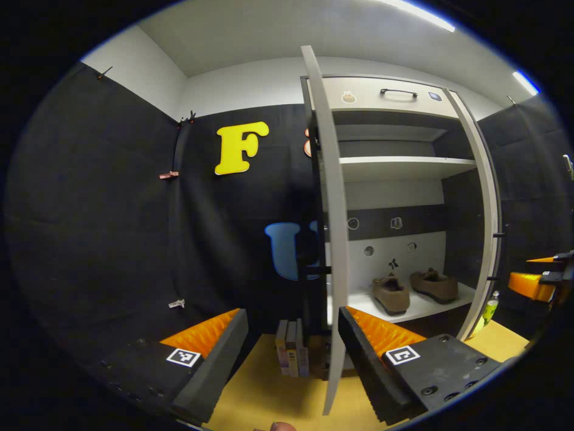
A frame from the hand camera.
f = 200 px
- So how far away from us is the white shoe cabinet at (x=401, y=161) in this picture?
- 0.416 metres
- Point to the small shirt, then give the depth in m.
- Small shirt not visible
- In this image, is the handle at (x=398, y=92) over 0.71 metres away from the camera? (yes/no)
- No
